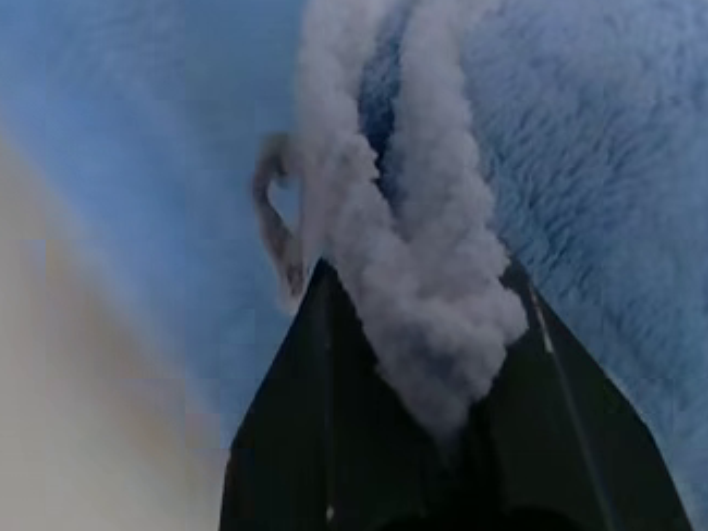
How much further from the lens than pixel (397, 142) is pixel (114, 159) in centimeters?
5.0
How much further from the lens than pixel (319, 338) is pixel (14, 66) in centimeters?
6.5
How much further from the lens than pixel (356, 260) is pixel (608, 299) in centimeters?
2.9
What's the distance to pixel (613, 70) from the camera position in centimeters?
10.2
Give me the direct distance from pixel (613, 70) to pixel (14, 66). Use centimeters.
9.0
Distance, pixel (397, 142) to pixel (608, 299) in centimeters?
3.6
